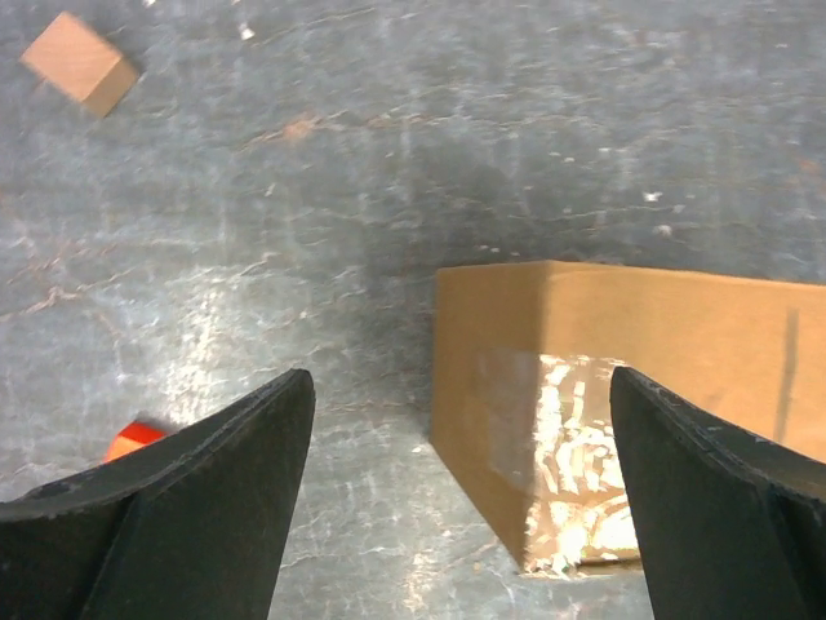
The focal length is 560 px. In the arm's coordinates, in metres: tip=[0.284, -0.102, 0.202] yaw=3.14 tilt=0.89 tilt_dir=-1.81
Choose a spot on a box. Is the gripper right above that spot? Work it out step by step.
Box: at (809, 361)
Going straight down, the gripper lands at: (372, 336)
Error right in the picture ≈ 0.154 m
Error up in the picture ≈ -0.004 m
Picture right, in the arm's axes = (cos(yaw), sin(yaw)) = (cos(3.14), sin(3.14)) = (-1.000, 0.002)
Picture up, in the arm's axes = (-sin(yaw), cos(yaw)) = (-0.002, -1.000)
Move = error right · picture right + error up · picture up = 0.154 · (-1.000, 0.002) + (-0.004) · (-0.002, -1.000) = (-0.154, 0.004) m
Target = tip + move = (0.284, -0.102) + (-0.154, 0.004) = (0.130, -0.098) m
Length of the move = √((-0.154)² + 0.004²) = 0.154 m
Lined up (within 0.02 m)? 0.154 ≥ 0.02, so no
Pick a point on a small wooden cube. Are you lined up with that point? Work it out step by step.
Small wooden cube: at (72, 57)
Going straight down, the gripper lands at: (372, 336)
Error right in the picture ≈ -0.141 m
Error up in the picture ≈ 0.135 m
Picture right, in the arm's axes = (cos(yaw), sin(yaw)) = (cos(3.14), sin(3.14)) = (-1.000, 0.002)
Picture up, in the arm's axes = (-sin(yaw), cos(yaw)) = (-0.002, -1.000)
Move = error right · picture right + error up · picture up = -0.141 · (-1.000, 0.002) + 0.135 · (-0.002, -1.000) = (0.141, -0.135) m
Target = tip + move = (0.284, -0.102) + (0.141, -0.135) = (0.425, -0.237) m
Length of the move = √(0.141² + (-0.135)²) = 0.195 m
Lined up (within 0.02 m)? 0.195 ≥ 0.02, so no
